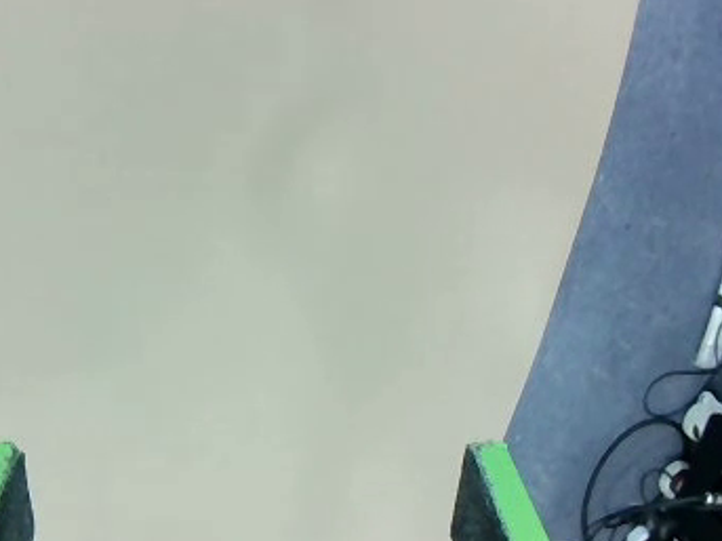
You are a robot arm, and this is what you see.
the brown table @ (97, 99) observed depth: 36 cm
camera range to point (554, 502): 162 cm
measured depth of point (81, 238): 38 cm
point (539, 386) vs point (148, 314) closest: point (148, 314)
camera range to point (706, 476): 149 cm
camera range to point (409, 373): 44 cm
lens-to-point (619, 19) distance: 41 cm
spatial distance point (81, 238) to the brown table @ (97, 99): 7 cm
